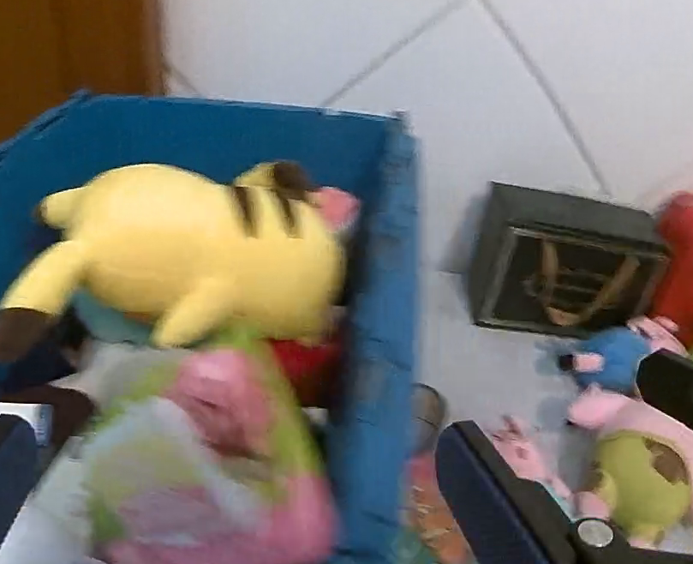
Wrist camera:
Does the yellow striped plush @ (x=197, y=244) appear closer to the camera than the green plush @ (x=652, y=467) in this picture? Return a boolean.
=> true
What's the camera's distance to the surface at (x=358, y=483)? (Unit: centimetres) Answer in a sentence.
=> Relative to the camera, the surface at (x=358, y=483) sits at a depth of 21.2 centimetres.
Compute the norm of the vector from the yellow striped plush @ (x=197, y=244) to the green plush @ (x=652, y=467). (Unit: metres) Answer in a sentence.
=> The yellow striped plush @ (x=197, y=244) and the green plush @ (x=652, y=467) sit about 0.492 metres from each other.
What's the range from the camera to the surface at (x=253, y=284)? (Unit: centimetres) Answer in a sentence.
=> The camera is separated from the surface at (x=253, y=284) by 37.5 centimetres.
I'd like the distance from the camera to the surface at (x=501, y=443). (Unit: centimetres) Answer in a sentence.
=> From where the picture was taken, the surface at (x=501, y=443) is about 50.3 centimetres away.
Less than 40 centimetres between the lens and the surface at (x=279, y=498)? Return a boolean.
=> true
